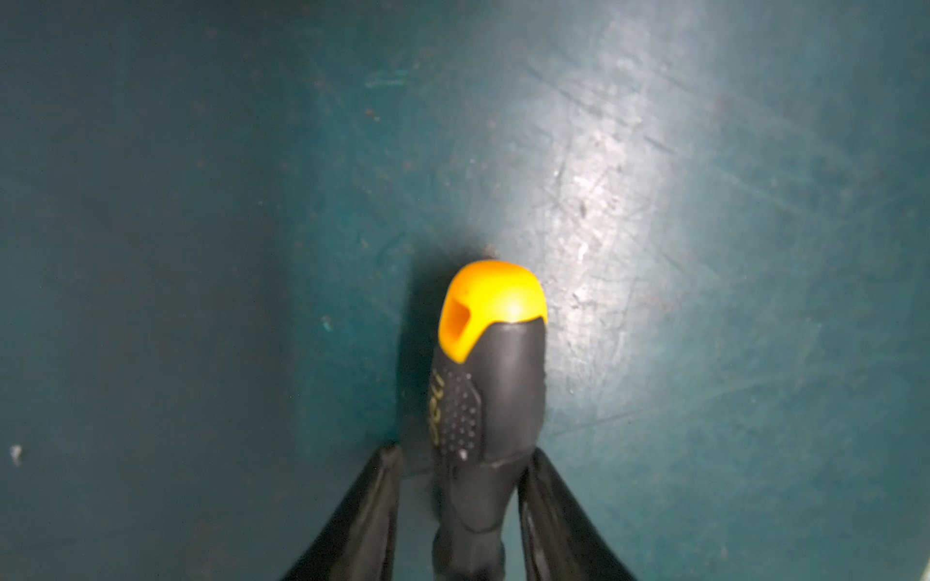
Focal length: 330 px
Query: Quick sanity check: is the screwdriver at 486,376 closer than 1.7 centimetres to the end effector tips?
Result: no
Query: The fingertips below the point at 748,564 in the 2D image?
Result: no
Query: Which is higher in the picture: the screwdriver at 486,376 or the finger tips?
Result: the screwdriver at 486,376
